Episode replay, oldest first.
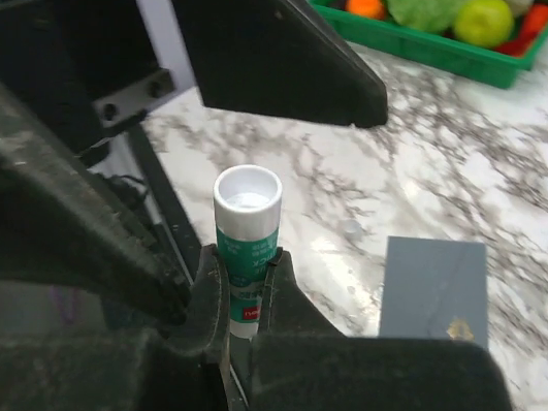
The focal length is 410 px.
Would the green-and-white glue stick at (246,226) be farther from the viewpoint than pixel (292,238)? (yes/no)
No.
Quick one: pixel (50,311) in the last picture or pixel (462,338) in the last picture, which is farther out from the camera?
pixel (50,311) in the last picture
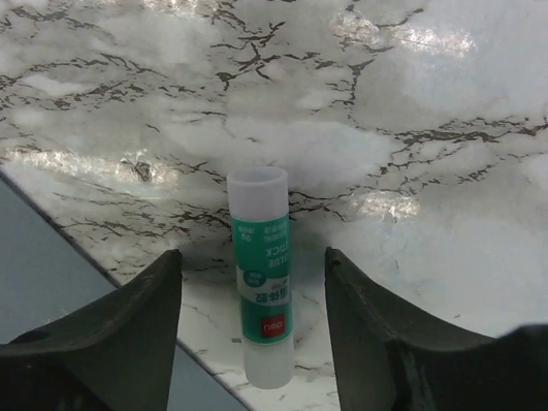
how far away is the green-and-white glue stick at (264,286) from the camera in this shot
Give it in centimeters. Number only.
13.6
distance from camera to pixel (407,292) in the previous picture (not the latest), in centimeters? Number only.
46.4
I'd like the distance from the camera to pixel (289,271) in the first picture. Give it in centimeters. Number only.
12.0
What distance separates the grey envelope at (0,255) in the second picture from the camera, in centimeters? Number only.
15.0
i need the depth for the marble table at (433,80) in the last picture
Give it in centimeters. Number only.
12.9
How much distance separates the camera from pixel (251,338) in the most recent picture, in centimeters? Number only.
14.8
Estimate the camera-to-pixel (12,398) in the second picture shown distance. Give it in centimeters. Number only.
5.4
